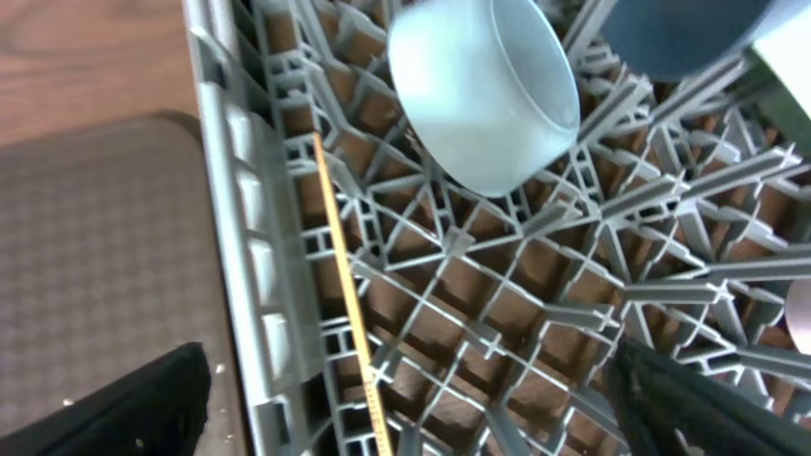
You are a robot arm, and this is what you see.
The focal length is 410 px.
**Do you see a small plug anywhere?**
no

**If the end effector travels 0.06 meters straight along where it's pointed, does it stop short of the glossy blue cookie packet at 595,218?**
I don't see the glossy blue cookie packet anywhere in the frame.

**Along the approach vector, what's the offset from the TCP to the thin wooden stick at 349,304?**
Looks like 0.146 meters.

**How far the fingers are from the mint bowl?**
Around 0.137 meters to the mint bowl.

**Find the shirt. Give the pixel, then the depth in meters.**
I'd need a view that shows the shirt, and this one doesn't.

